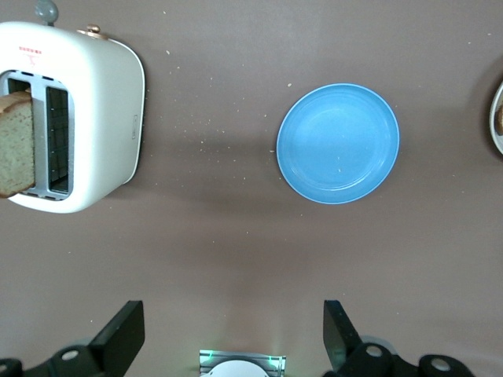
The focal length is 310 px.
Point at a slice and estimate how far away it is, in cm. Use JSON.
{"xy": [16, 141], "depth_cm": 33.5}
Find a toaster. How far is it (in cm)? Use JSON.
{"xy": [95, 103], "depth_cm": 35.1}
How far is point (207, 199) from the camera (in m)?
0.555
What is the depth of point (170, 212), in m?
0.566
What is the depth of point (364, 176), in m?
0.525
